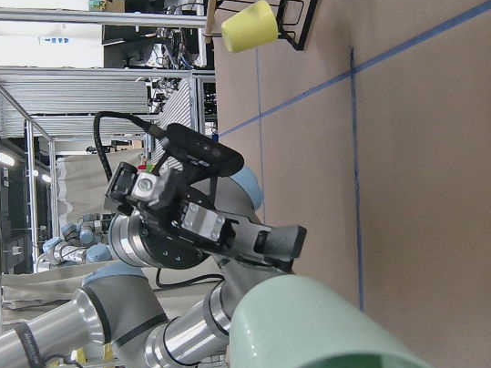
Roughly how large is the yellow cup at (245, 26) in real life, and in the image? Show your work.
Real size ≈ 9.5 cm
Opposite edges: (222, 35), (274, 17)
Size in the image = √((274 − 222)² + (35 − 17)²) = 55 px
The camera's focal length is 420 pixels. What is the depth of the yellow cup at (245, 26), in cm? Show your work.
Depth = focal length × real size / size in the image = 420 × 9.5 / 55 = 72.5 cm
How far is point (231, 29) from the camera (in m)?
0.733
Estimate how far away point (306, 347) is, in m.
0.149
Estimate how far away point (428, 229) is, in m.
0.514
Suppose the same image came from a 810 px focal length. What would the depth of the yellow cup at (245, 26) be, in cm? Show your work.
Depth = focal length × real size / size in the image = 810 × 9.5 / 55 = 139.9 cm
